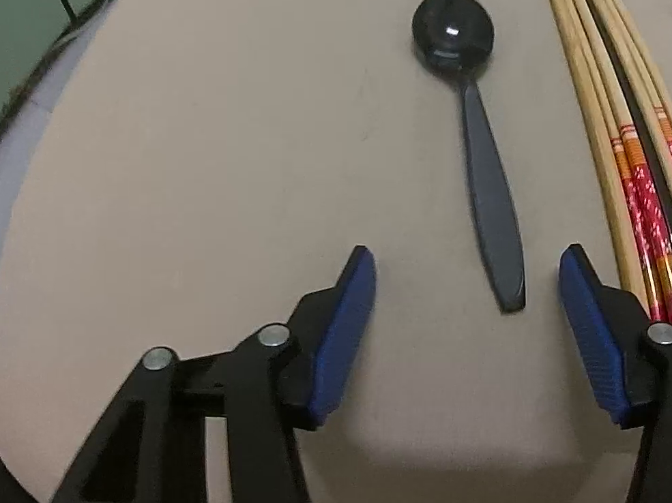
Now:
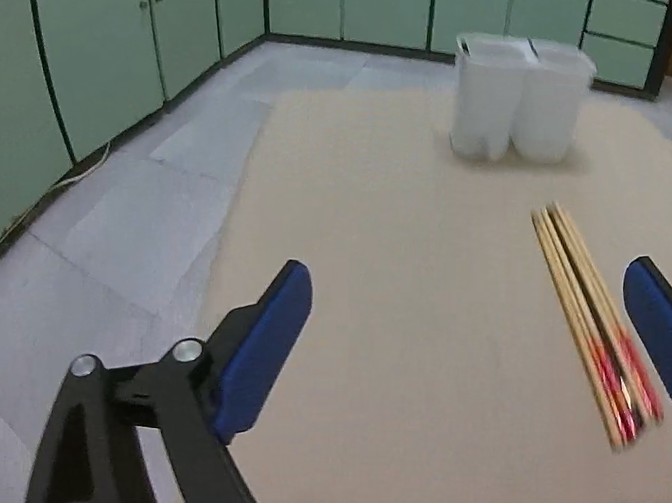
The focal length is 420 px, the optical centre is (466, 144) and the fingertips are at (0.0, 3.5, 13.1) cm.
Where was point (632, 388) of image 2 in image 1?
out of view
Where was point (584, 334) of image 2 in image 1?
[606, 127]
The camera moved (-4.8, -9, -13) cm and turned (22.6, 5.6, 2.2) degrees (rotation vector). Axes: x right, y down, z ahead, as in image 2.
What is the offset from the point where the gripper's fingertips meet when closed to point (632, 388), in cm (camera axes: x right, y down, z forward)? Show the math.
Same point in image 1: out of view, so can't triangulate
Depth ≈ 24.6 cm
Right of the camera ≈ 11.8 cm
Down from the camera ≈ 17.4 cm
Offset = (right, down, depth) - fingertips = (11.8, 17.4, 24.6) - (0.0, 3.5, 13.1) = (11.8, 13.9, 11.5) cm
Would the fingertips close on that exact spot? no
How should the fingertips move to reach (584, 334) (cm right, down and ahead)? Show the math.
Same point in image 1: (606, 127)
Lens distortion: too large to triangulate
Depth ≈ 28.7 cm
Right of the camera ≈ 9.0 cm
Down from the camera ≈ 14.5 cm
Offset = (right, down, depth) - fingertips = (9.0, 14.5, 28.7) - (0.0, 3.5, 13.1) = (9.0, 11.0, 15.6) cm
Would the fingertips close on that exact spot? no
